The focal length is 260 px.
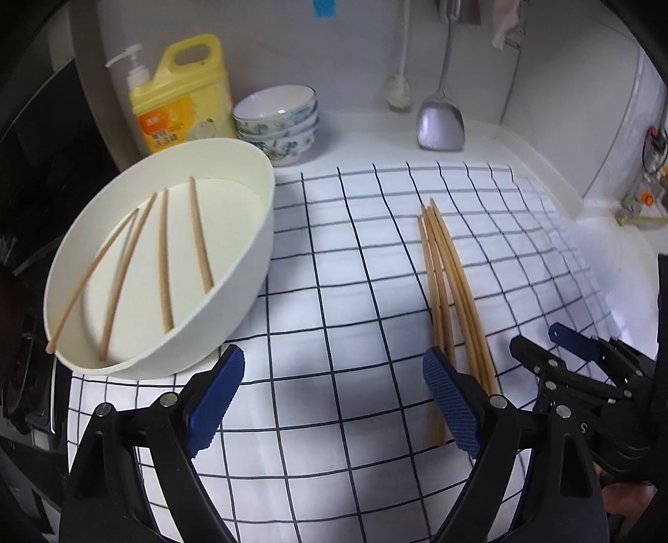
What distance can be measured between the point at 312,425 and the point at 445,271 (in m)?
0.188

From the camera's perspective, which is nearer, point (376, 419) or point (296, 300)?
point (376, 419)

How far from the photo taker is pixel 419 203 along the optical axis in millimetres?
298

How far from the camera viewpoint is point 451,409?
0.261 ft

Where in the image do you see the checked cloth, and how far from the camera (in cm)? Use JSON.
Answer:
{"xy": [358, 293], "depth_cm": 23.0}

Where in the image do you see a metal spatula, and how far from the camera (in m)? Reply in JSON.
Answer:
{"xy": [440, 121], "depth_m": 0.324}

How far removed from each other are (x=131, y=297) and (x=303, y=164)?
290mm

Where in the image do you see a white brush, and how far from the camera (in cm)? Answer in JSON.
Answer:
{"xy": [398, 84], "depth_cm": 33.0}

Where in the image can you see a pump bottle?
[135, 71]

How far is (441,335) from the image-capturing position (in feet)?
0.668

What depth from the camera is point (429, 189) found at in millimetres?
307

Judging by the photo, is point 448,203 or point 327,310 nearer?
point 327,310

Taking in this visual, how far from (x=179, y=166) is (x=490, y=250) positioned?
0.410 meters

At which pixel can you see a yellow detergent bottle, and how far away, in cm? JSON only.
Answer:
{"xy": [183, 100], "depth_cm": 22.5}

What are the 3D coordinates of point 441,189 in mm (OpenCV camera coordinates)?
(144, -122, 308)

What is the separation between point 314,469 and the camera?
148mm

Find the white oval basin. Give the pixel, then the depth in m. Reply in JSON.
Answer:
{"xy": [250, 267], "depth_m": 0.171}

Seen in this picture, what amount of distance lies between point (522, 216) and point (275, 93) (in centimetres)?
40.8

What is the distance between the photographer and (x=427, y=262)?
24.6 centimetres

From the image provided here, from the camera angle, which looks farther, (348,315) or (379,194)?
(379,194)

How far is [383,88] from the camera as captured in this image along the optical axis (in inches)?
13.63

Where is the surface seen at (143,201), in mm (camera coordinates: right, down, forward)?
(-273, -111, 279)

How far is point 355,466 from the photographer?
15.0cm
